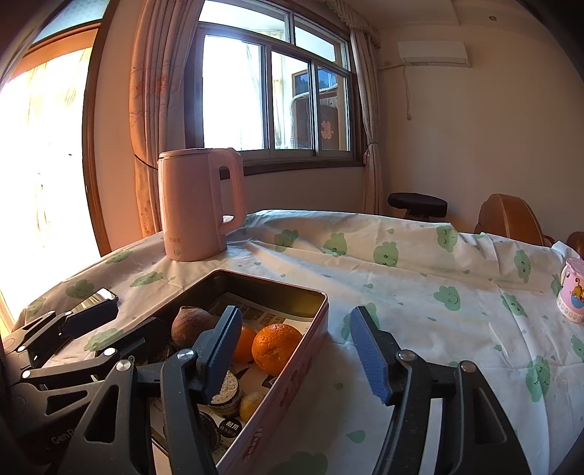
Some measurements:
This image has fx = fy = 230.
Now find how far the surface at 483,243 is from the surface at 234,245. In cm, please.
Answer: 50
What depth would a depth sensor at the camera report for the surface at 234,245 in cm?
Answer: 46
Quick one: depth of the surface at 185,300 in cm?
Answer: 23
